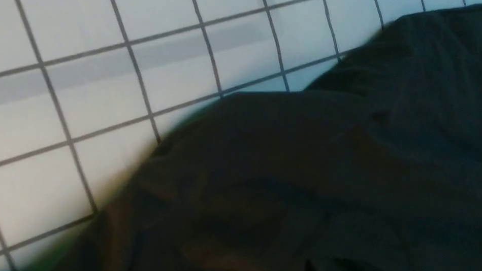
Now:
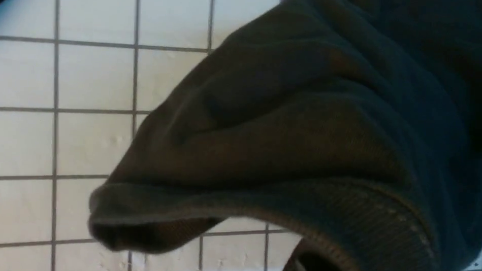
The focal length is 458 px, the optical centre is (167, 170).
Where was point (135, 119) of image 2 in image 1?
out of view
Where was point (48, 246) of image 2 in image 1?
out of view
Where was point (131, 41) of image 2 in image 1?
out of view
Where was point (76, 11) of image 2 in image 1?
out of view
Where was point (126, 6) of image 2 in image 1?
out of view
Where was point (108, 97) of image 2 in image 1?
out of view
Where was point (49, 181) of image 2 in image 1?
out of view
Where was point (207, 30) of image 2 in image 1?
out of view
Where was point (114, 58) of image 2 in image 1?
out of view
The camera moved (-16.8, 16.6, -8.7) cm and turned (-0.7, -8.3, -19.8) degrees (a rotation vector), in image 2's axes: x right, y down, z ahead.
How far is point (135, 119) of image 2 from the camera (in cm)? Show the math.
In image 1: out of view, so can't triangulate
Depth by eye ≈ 28.8 cm
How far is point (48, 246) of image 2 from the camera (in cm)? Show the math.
In image 1: out of view, so can't triangulate
Depth by eye ≈ 28.2 cm
